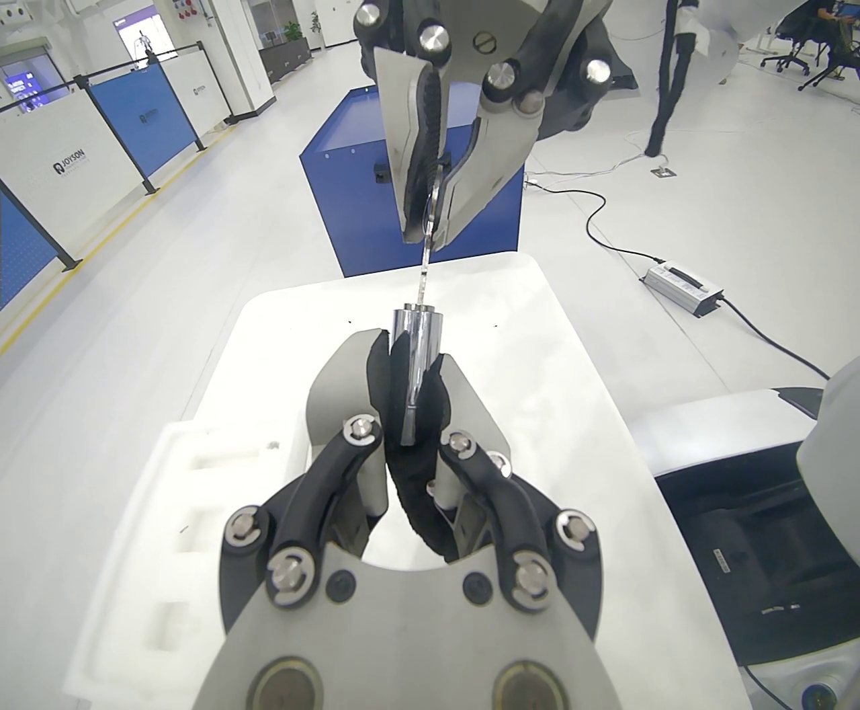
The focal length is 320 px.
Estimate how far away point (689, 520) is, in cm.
58.2
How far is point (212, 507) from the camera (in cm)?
36.4
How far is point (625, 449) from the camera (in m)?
0.36
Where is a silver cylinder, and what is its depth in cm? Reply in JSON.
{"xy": [419, 324], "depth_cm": 11.5}
